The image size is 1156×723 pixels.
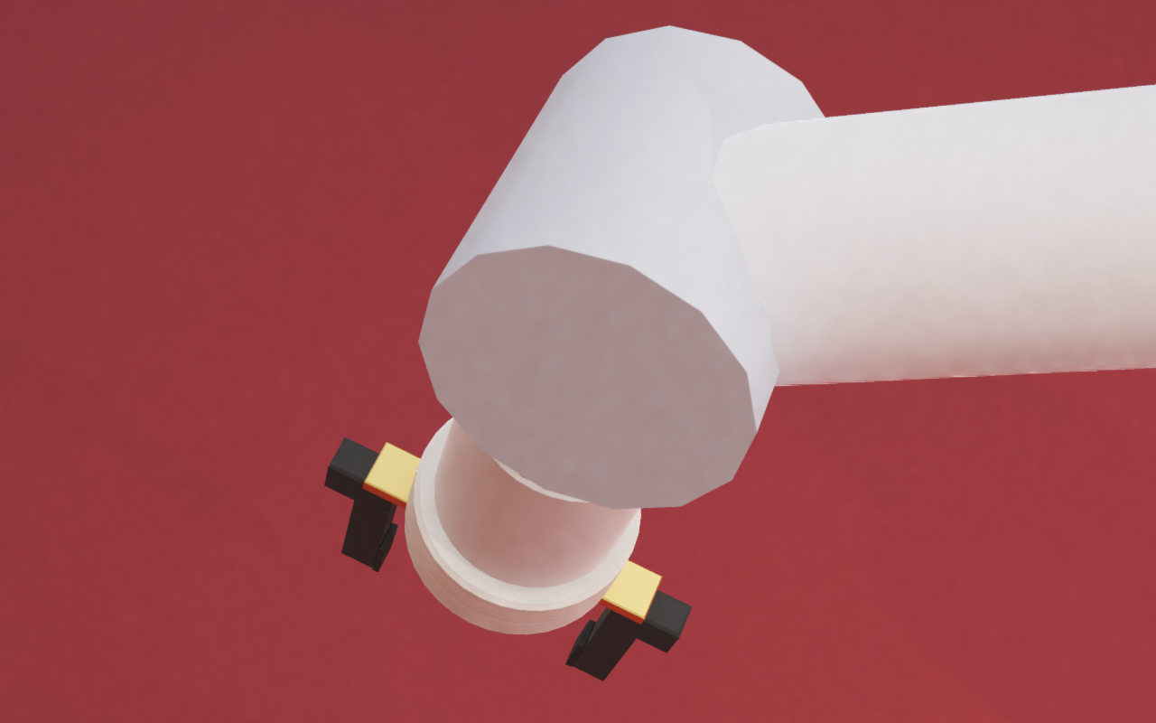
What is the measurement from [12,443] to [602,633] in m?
0.365

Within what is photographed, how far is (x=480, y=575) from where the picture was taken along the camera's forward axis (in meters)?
0.505

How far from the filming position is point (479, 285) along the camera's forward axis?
357mm

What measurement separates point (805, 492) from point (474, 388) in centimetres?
42.9

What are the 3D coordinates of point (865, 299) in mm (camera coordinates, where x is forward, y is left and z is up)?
(352, -60, 13)

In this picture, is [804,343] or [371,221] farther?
[371,221]

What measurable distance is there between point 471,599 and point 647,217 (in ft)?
0.638

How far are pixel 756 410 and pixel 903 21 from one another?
2.501 ft

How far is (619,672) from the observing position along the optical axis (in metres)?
0.712

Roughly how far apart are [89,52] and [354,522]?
55.7 cm

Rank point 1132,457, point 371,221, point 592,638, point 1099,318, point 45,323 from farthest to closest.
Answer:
point 371,221 > point 45,323 > point 1132,457 > point 592,638 > point 1099,318

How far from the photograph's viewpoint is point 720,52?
392 mm

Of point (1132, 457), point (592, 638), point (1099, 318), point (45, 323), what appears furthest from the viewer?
point (45, 323)

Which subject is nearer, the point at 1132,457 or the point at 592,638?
the point at 592,638

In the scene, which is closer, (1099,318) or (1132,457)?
(1099,318)

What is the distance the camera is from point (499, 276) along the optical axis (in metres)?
0.353

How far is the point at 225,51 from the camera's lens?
103.1 cm

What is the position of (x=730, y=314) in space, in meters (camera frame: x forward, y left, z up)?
(0.348, -0.032, 0.010)

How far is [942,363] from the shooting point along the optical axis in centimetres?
36.1

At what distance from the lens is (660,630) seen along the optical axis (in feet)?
1.792

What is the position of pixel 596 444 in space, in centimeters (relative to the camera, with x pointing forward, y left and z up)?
(37.9, -0.4, -1.9)

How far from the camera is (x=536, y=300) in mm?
354

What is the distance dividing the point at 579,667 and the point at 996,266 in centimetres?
30.3
